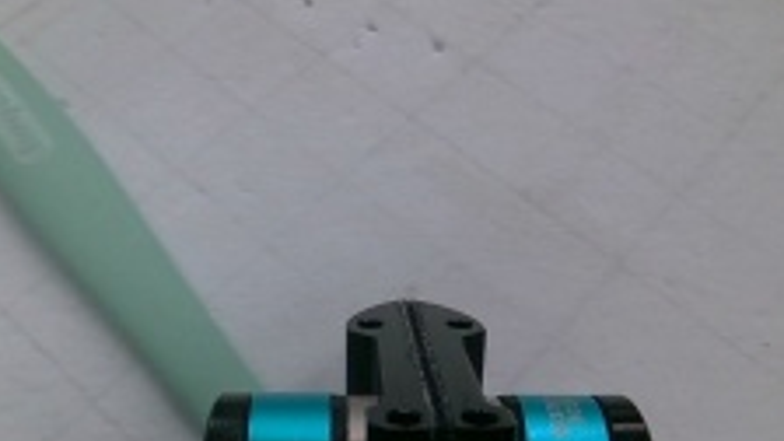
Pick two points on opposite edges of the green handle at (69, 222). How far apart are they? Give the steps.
Real size ≈ 1.7 cm
Opposite edges: (43, 244), (117, 185)
Apparent size = √((117 − 43)² + (244 − 185)²) = 95 px
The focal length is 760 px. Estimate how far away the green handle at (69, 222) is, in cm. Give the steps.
Depth = focal length × real size ÷ apparent size = 760 × 1.7 ÷ 95 = 13.6 cm
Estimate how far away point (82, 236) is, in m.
0.131
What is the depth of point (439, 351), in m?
0.088
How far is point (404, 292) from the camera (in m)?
0.131
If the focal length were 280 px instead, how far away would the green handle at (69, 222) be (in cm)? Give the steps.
Depth = focal length × real size ÷ apparent size = 280 × 1.7 ÷ 95 = 5.0 cm
